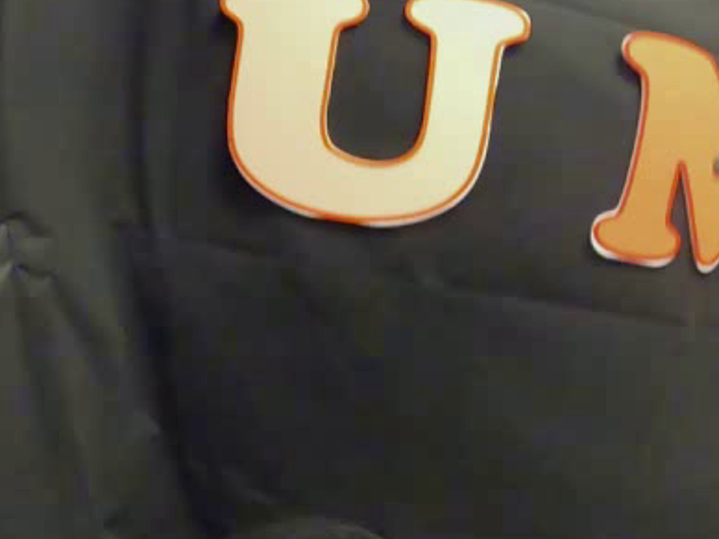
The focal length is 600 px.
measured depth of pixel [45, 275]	66.1 cm
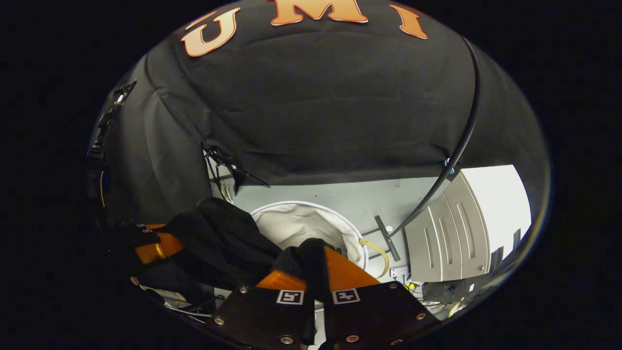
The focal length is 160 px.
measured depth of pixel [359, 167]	105.9 cm
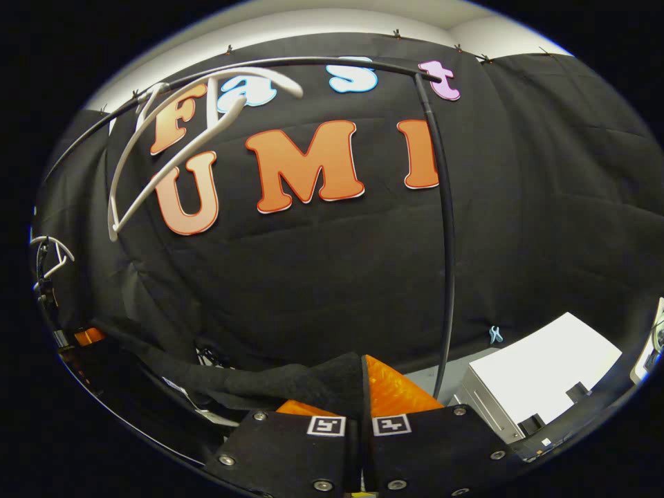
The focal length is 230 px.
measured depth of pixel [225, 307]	88.8 cm
